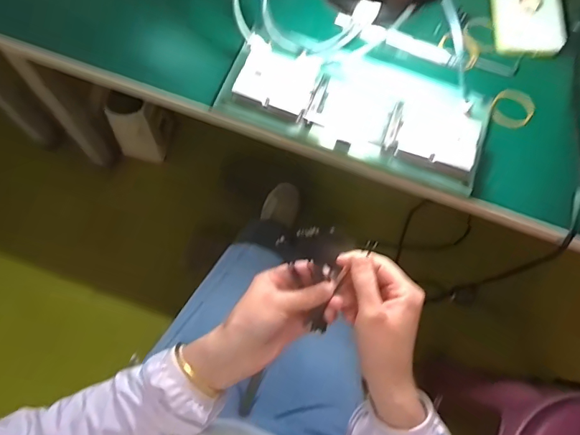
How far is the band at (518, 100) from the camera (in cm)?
48.5
